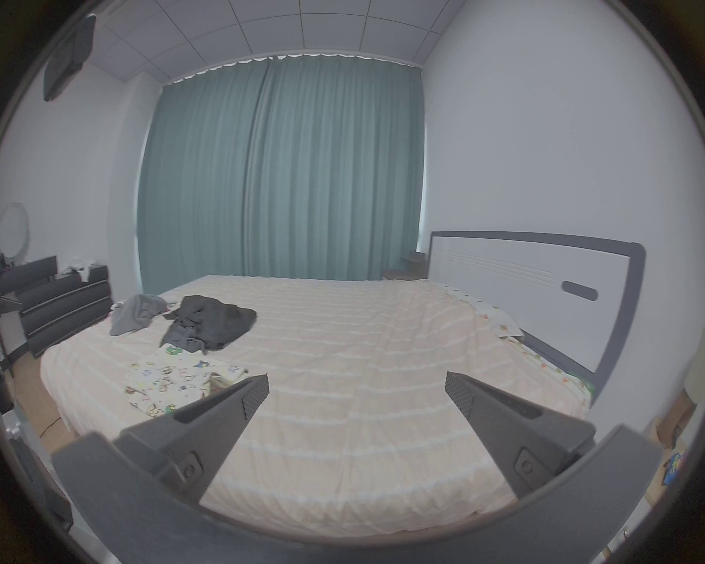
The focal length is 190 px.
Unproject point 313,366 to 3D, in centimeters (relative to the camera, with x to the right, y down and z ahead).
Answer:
(-10.7, 23.4, 50.0)

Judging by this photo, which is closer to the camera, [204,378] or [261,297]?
[204,378]

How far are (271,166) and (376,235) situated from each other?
124.1cm

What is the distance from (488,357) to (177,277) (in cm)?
274.9

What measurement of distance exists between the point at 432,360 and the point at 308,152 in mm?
1934

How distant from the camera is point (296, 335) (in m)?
0.66

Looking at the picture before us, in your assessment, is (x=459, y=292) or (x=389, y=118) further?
(x=389, y=118)

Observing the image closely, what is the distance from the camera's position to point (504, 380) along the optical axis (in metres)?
0.41

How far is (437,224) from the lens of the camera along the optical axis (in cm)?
149.6

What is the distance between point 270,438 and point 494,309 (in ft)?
2.95

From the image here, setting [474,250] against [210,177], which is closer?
[474,250]

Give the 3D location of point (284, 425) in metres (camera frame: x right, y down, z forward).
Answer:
(-0.133, 0.278, 0.306)

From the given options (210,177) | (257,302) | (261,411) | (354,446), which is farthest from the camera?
(210,177)

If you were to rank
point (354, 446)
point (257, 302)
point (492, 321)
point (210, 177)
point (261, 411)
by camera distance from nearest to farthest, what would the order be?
point (354, 446), point (261, 411), point (492, 321), point (257, 302), point (210, 177)

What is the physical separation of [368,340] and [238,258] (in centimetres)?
167.4

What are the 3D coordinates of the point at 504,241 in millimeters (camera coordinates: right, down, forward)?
(767, -207, 788)

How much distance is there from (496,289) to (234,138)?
2.50m

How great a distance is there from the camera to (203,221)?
1616 millimetres

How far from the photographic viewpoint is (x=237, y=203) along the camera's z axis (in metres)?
1.61

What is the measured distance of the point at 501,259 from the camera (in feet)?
2.65

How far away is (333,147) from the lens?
159.4cm

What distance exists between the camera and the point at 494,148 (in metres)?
0.78

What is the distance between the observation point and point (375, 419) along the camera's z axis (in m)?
0.33
